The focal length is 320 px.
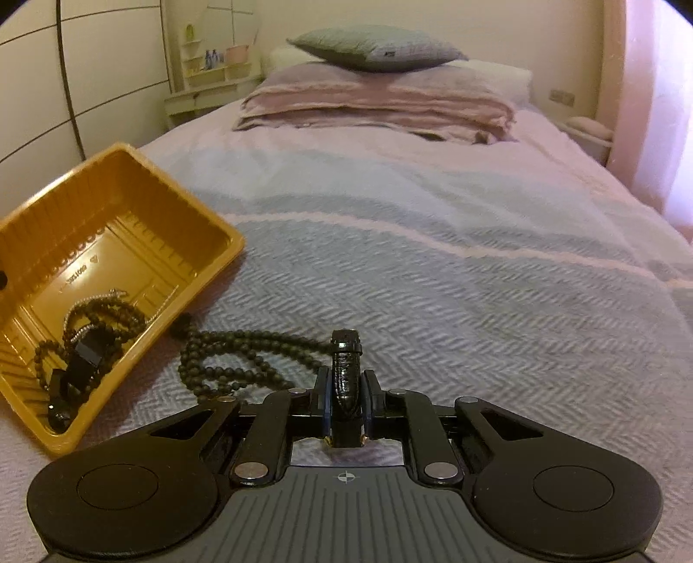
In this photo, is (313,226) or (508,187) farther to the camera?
(508,187)

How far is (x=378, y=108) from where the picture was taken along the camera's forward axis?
2.374ft

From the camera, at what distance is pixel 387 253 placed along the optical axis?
317 mm

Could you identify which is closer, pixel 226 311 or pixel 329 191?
pixel 226 311

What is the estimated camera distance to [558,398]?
0.185 m

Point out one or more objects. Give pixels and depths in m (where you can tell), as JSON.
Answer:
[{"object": "tray", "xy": [182, 186]}, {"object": "long dark bead necklace", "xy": [233, 351]}, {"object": "green pillow", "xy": [376, 47], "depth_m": 0.613}, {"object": "watch", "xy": [345, 346]}]

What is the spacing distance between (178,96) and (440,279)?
211.4 cm

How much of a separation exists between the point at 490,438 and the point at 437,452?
0.54 inches

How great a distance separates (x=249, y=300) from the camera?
11.20 inches

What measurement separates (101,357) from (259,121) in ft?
2.599

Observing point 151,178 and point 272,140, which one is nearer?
point 151,178

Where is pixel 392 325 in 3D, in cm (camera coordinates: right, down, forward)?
(3.9, 2.1, 25.4)

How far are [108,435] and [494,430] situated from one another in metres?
0.249

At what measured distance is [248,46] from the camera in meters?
1.511

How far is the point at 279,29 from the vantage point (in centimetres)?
146.0

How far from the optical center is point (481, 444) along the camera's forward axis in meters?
0.064

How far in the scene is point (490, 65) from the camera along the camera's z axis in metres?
1.302

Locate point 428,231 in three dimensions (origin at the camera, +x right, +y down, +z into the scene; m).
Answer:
(0.098, -0.077, 0.360)
